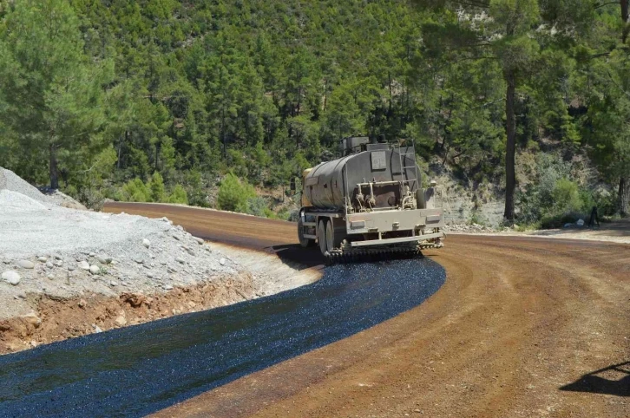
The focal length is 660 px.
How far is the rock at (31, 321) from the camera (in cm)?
1178.9
